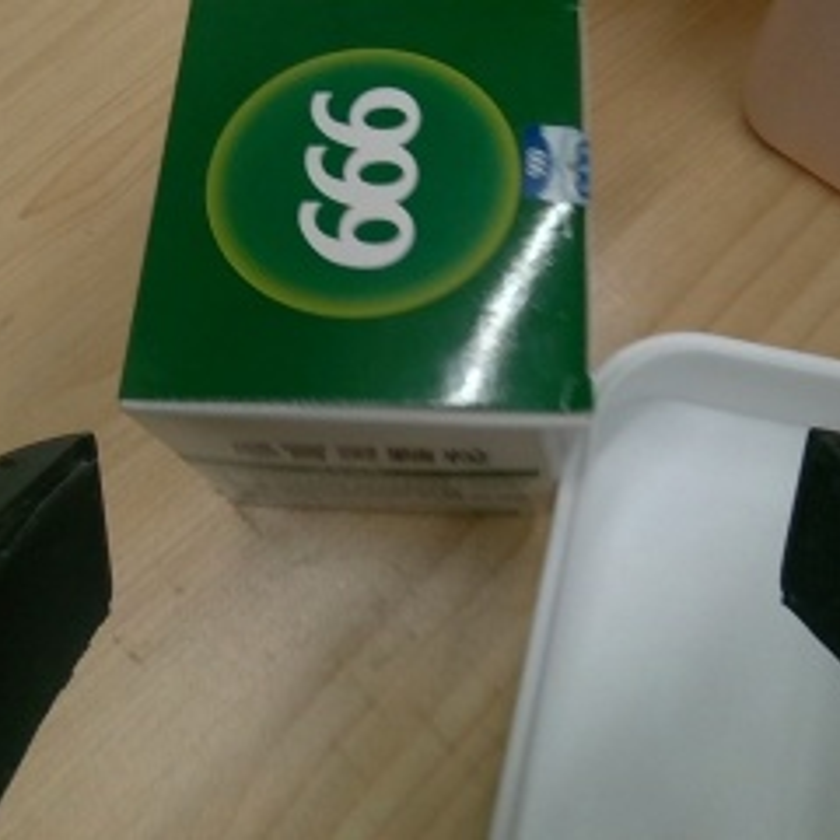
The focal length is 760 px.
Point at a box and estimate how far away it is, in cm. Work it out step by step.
Location: (355, 369)
Edge pixels: (148, 255), (582, 255)
Size in the image = 582 - 148 = 434 px
True size ≈ 7.3 cm
Depth = focal length · true size / size in the image = 760 · 7.3 / 434 = 12.8 cm
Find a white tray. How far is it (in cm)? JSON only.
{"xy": [701, 729], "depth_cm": 16.9}
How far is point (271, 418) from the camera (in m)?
0.124
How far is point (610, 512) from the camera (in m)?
0.185
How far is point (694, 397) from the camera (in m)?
0.190
